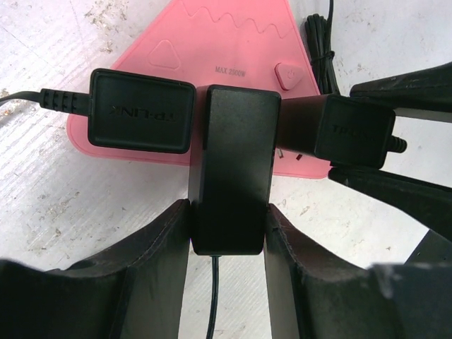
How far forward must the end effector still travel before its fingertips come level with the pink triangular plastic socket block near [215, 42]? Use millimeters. 64 millimeters or so.
